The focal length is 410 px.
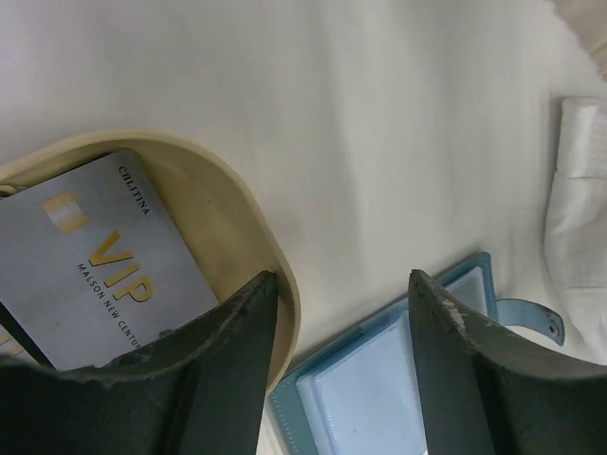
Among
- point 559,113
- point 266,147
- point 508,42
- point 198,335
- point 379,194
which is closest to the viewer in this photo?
point 198,335

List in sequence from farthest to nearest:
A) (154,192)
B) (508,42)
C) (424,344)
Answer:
(508,42), (154,192), (424,344)

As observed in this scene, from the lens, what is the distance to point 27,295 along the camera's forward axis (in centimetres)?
13.1

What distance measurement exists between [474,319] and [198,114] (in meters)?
0.123

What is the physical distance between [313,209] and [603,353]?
0.259 m

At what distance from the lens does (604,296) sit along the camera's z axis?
0.262 m

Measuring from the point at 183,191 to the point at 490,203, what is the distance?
0.186m

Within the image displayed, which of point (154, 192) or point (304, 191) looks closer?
point (154, 192)

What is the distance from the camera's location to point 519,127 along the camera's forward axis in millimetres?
247

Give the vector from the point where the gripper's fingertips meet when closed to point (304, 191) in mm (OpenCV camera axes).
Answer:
(-13, -35, 38)

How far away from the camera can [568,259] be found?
265 millimetres

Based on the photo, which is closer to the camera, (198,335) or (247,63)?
(198,335)

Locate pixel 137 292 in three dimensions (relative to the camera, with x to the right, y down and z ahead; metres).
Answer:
(-0.057, 0.022, 0.148)

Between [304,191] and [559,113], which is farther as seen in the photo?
[559,113]

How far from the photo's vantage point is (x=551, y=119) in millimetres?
261

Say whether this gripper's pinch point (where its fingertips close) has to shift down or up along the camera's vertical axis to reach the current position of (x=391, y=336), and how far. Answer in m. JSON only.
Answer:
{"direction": "down", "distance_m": 0.038}

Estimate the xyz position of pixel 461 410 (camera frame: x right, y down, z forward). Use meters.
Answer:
(0.031, 0.036, 0.078)

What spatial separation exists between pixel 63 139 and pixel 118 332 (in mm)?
67

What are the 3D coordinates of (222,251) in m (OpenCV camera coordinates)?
(-0.030, 0.009, 0.159)

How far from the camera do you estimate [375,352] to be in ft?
0.685

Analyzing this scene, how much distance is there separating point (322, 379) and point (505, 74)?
0.202m

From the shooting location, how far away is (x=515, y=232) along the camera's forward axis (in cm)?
26.3

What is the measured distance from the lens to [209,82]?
16.0 centimetres

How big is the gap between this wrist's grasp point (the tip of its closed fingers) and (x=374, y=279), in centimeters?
7.0

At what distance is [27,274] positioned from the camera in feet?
0.427

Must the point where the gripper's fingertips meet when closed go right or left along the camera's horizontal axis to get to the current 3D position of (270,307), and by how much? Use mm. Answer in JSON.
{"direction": "left", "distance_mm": 24}

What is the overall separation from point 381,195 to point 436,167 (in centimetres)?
4.1
